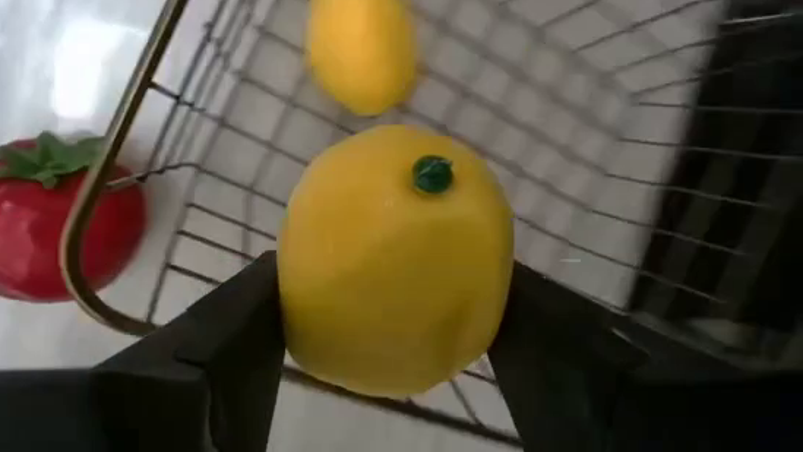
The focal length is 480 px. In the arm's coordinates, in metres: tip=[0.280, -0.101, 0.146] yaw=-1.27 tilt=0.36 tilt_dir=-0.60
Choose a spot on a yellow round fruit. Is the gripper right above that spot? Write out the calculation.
Yellow round fruit: at (394, 261)
Going straight down, the gripper lands at: (383, 275)
Error right in the picture ≈ -0.010 m (measured in the arm's xy plane; from this camera angle, the point appears right of the landing spot)
Error up in the picture ≈ 0.012 m
Picture right, in the arm's axes = (cos(yaw), sin(yaw)) = (cos(-1.27), sin(-1.27)) = (0.296, -0.955)
Picture up, in the arm's axes = (-sin(yaw), cos(yaw)) = (0.955, 0.296)
Move = error right × picture right + error up × picture up = -0.010 × (0.296, -0.955) + 0.012 × (0.955, 0.296) = (0.009, 0.013) m
Goal = tip + move = (0.280, -0.101) + (0.009, 0.013) = (0.289, -0.088) m
Length of the move = √(0.009² + 0.013²) = 0.016 m
Lined up (within 0.02 m)? 0.016 < 0.02, so yes
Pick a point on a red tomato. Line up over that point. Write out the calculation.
Red tomato: at (43, 215)
Going straight down, the gripper lands at: (383, 275)
Error right in the picture ≈ -0.094 m
Error up in the picture ≈ 0.003 m
Picture right, in the arm's axes = (cos(yaw), sin(yaw)) = (cos(-1.27), sin(-1.27)) = (0.296, -0.955)
Picture up, in the arm's axes = (-sin(yaw), cos(yaw)) = (0.955, 0.296)
Move = error right × picture right + error up × picture up = -0.094 × (0.296, -0.955) + 0.003 × (0.955, 0.296) = (-0.025, 0.091) m
Goal = tip + move = (0.280, -0.101) + (-0.025, 0.091) = (0.255, -0.010) m
Length of the move = √((-0.025)² + 0.091²) = 0.094 m
Already lined up (within 0.02 m)? 0.094 ≥ 0.02, so no
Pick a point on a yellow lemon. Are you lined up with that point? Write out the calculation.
Yellow lemon: at (362, 37)
Going straight down, the gripper lands at: (383, 275)
Error right in the picture ≈ 0.026 m (measured in the arm's xy plane; from this camera angle, the point appears left of the landing spot)
Error up in the picture ≈ 0.071 m
Picture right, in the arm's axes = (cos(yaw), sin(yaw)) = (cos(-1.27), sin(-1.27)) = (0.296, -0.955)
Picture up, in the arm's axes = (-sin(yaw), cos(yaw)) = (0.955, 0.296)
Move = error right × picture right + error up × picture up = 0.026 × (0.296, -0.955) + 0.071 × (0.955, 0.296) = (0.076, -0.004) m
Goal = tip + move = (0.280, -0.101) + (0.076, -0.004) = (0.356, -0.105) m
Length of the move = √(0.076² + (-0.004)²) = 0.076 m
Lined up (within 0.02 m)? 0.076 ≥ 0.02, so no
